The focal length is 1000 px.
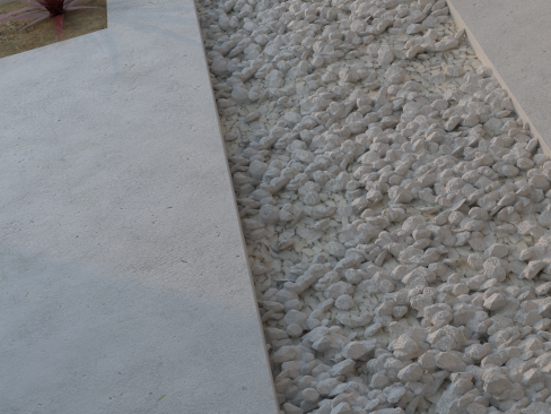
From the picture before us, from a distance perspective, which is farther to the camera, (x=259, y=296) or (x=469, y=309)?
(x=259, y=296)

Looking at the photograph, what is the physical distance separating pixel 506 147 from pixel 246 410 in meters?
1.16

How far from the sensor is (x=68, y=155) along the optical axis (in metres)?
3.07

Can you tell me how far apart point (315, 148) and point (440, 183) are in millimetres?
438

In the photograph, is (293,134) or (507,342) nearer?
(507,342)

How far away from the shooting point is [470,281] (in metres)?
2.43

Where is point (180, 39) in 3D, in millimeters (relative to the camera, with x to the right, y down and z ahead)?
(-336, -588, 3511)

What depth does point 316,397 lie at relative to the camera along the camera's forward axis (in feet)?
7.23

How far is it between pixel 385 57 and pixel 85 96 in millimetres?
999

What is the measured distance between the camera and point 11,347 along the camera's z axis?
243 centimetres

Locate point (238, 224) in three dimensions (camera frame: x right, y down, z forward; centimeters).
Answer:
(-10, 5, 263)

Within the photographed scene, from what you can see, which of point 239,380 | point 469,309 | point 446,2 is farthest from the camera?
point 446,2

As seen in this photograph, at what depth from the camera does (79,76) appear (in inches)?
136

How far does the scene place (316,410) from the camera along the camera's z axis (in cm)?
218

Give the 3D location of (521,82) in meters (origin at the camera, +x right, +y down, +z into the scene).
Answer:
(0.70, -0.36, 2.99)

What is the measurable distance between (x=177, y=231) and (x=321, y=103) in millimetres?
746

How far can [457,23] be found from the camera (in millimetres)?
3391

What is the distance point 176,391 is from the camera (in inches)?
87.0

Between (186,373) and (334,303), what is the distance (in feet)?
1.47

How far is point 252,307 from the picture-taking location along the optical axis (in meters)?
2.38

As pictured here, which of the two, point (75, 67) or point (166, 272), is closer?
point (166, 272)

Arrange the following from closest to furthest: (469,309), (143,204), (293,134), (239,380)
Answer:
(239,380), (469,309), (143,204), (293,134)

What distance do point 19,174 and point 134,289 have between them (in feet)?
2.47
